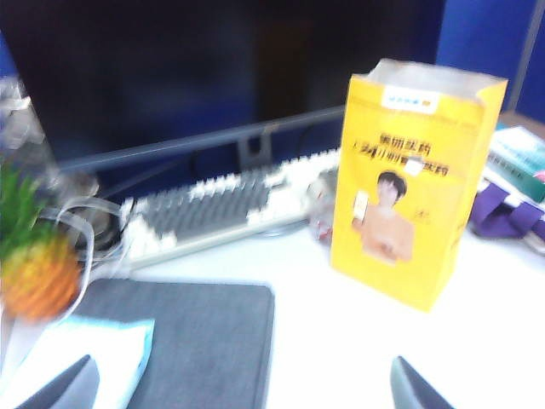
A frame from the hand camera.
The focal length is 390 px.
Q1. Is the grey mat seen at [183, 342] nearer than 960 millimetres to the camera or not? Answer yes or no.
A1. yes

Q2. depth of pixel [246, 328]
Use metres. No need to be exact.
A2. Pixel [246, 328] sits about 0.48 metres away.

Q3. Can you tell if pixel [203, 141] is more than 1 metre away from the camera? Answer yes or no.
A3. no

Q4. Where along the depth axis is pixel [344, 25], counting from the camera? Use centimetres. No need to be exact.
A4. Maybe 57 centimetres.

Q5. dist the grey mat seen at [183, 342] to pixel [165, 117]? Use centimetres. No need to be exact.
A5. My estimate is 30 centimetres.

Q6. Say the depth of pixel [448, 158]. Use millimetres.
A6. Maybe 394 millimetres.

